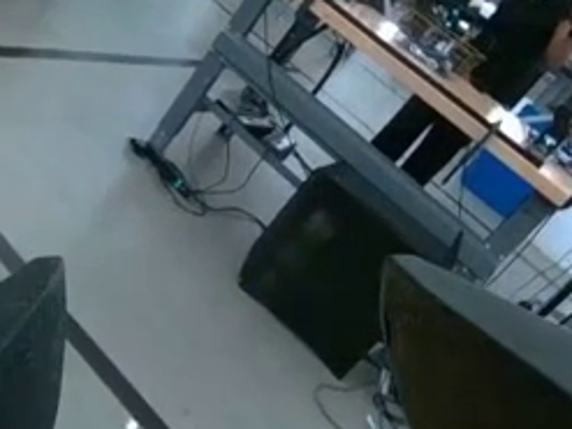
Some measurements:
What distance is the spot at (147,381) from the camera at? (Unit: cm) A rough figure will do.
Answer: The camera is separated from the spot at (147,381) by 181 cm.
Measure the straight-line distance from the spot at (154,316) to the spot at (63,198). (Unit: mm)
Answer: The distance of the spot at (154,316) from the spot at (63,198) is about 467 mm.
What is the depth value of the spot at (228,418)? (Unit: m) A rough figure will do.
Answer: The camera sees the spot at (228,418) at a depth of 1.90 m.
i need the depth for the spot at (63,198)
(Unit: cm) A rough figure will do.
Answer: The camera is separated from the spot at (63,198) by 217 cm.
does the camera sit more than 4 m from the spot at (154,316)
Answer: no
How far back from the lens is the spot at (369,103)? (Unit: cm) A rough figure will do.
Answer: From the lens, the spot at (369,103) is about 355 cm away.
